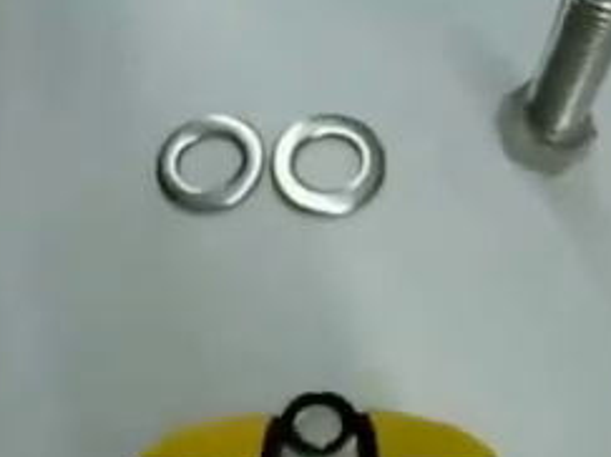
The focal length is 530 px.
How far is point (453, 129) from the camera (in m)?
0.172
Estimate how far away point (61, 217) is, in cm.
16.9
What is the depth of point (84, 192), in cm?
17.3
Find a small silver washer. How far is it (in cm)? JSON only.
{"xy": [350, 197], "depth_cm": 16.2}
